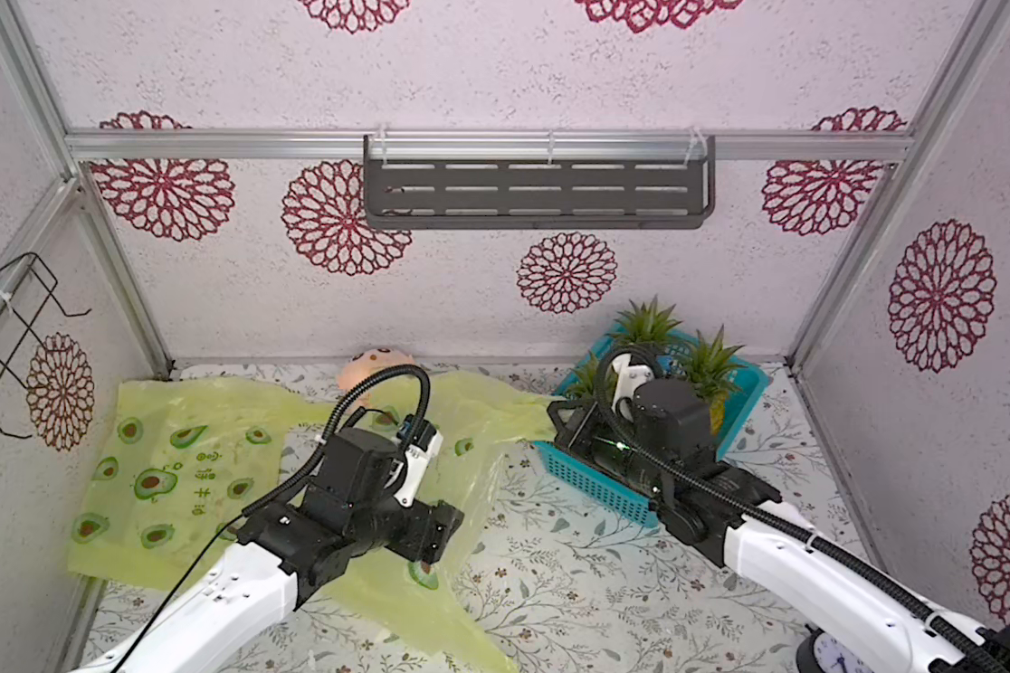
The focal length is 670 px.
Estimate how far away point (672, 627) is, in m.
0.921
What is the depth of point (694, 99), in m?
0.918
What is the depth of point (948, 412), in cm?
92.2
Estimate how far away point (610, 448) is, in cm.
69.9
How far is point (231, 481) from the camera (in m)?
1.067
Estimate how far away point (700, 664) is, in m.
0.889
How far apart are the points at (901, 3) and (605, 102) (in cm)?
36.5
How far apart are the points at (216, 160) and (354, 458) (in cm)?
62.0
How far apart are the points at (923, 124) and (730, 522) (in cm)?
73.3
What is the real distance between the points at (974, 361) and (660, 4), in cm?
61.6
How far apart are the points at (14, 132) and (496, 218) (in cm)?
64.0
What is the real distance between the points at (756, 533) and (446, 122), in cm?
69.5
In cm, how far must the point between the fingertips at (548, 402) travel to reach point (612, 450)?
13.5
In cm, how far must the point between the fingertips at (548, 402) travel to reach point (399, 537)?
24.7
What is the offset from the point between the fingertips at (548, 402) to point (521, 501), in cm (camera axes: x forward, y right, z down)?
23.7, -0.8, 14.5
